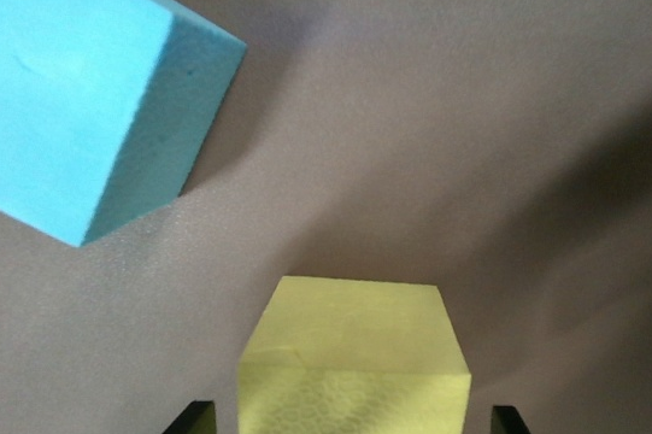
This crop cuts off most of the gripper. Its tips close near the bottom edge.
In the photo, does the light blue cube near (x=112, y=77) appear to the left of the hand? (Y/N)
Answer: Y
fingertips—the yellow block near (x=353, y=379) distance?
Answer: That's about 54 millimeters.
